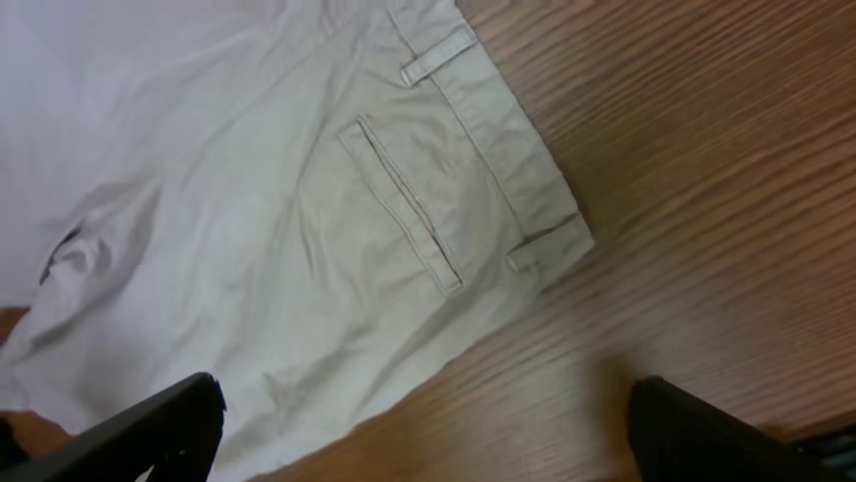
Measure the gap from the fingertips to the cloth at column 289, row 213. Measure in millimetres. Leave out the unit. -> 272
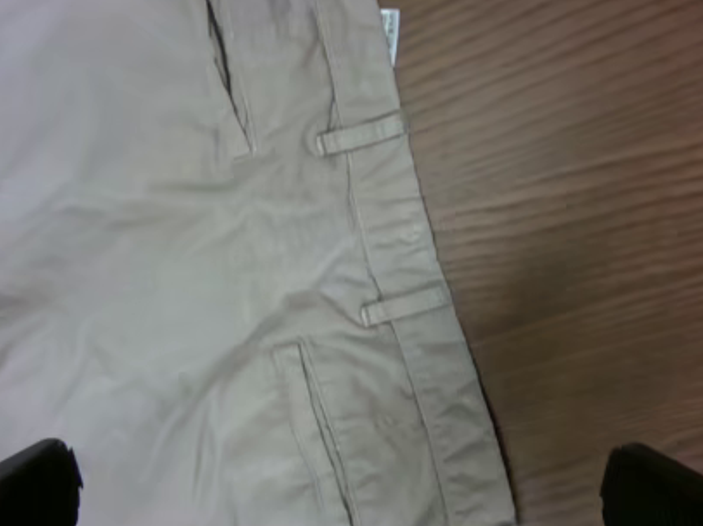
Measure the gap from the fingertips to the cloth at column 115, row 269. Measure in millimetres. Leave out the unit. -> 327
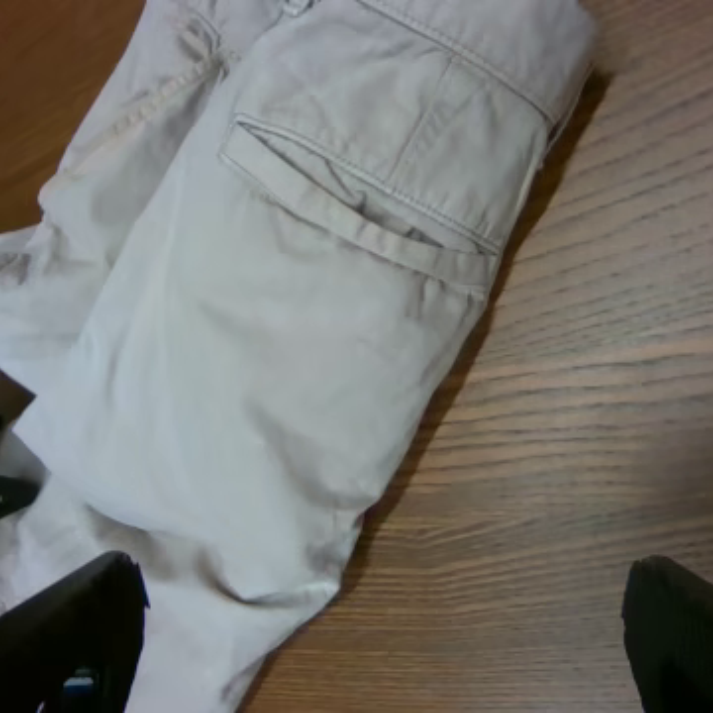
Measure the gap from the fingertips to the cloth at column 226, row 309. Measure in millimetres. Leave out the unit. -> 194
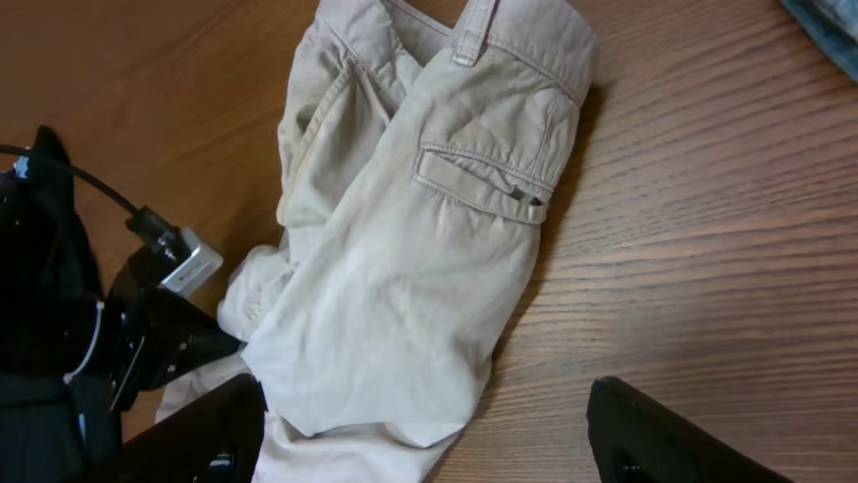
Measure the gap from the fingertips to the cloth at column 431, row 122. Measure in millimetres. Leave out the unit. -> 158
